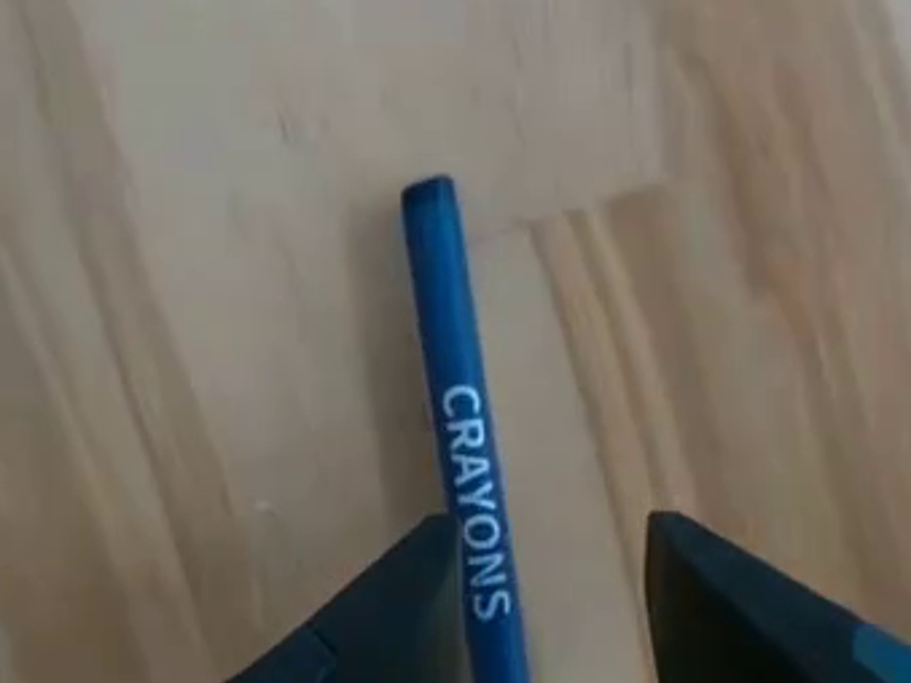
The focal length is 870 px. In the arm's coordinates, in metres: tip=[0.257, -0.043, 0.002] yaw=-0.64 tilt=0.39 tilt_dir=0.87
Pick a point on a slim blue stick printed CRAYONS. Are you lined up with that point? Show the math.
Slim blue stick printed CRAYONS: pixel (466, 461)
Going straight down, the gripper lands at: (552, 532)
Error right in the image: about -0.013 m
Error up in the image: about 0.010 m
Image right, in the arm's axes = (cos(yaw), sin(yaw)) = (cos(-0.64), sin(-0.64)) = (0.802, -0.597)
Image up, in the arm's axes = (-sin(yaw), cos(yaw)) = (0.597, 0.802)
Move = error right * image right + error up * image up = -0.013 * (0.802, -0.597) + 0.010 * (0.597, 0.802) = (-0.004, 0.016) m
Goal = tip + move = (0.257, -0.043) + (-0.004, 0.016) = (0.253, -0.027) m
Length of the move = sqrt((-0.004)^2 + 0.016^2) = 0.016 m
Lined up (within 0.02 m)? 0.016 < 0.02, so yes
